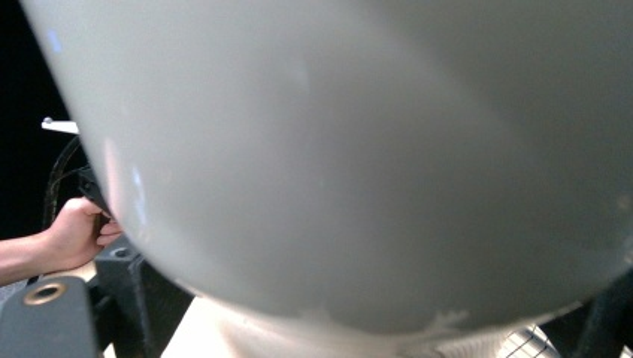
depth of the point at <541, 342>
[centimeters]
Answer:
The camera is 32 centimeters from the point at <541, 342>.
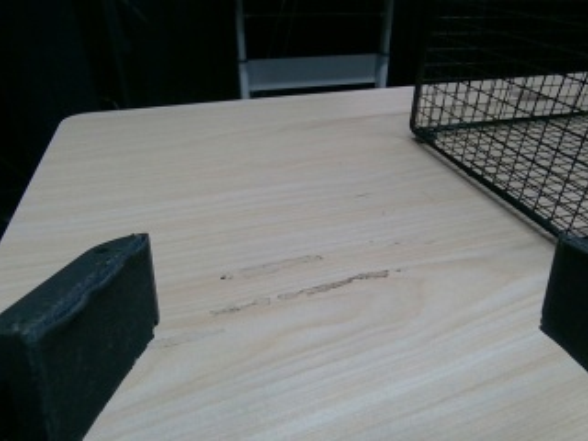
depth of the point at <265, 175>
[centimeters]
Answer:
The camera is 34 centimeters from the point at <265, 175>.
